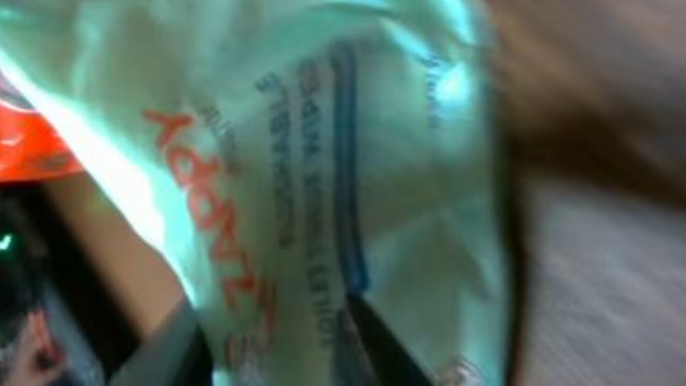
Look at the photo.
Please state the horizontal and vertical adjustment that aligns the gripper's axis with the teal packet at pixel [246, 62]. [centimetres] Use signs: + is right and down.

(-0.4, -4.3)

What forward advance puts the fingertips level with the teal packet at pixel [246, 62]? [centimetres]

0.6

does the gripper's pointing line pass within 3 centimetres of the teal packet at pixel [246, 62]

no

